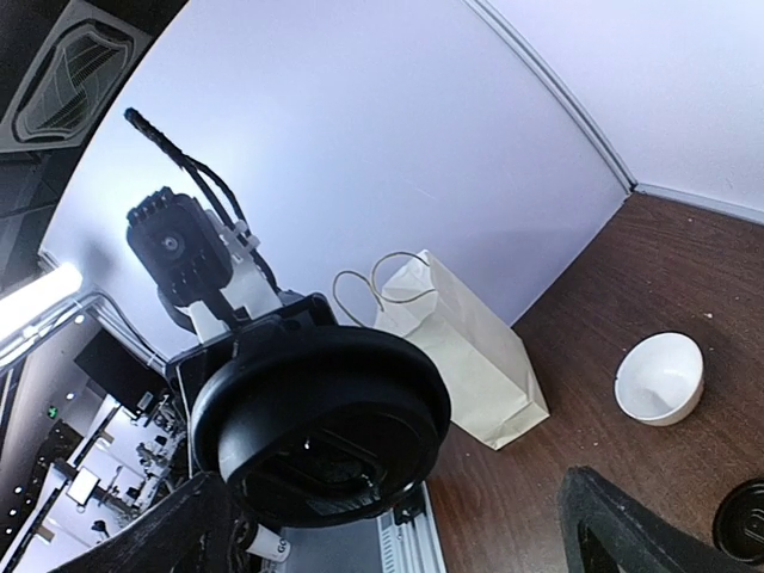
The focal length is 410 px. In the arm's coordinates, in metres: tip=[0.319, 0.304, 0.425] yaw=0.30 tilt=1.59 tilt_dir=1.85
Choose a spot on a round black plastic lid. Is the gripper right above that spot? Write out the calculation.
Round black plastic lid: at (320, 418)
Going straight down, the gripper lands: below the image
Offset right in the image ≈ -0.001 m
Offset up in the image ≈ 0.012 m
Image right, in the arm's axes = (cos(yaw), sin(yaw)) = (cos(0.30), sin(0.30)) = (0.955, 0.296)
Image up, in the arm's axes = (-sin(yaw), cos(yaw)) = (-0.296, 0.955)
Move = offset right × image right + offset up × image up = -0.001 × (0.955, 0.296) + 0.012 × (-0.296, 0.955) = (-0.005, 0.011) m
Target = tip + move = (0.319, 0.304) + (-0.005, 0.011) = (0.314, 0.315) m
Distance to move = √((-0.005)² + 0.011²) = 0.012 m
Lined up (within 0.02 m)? 0.012 < 0.02, so yes
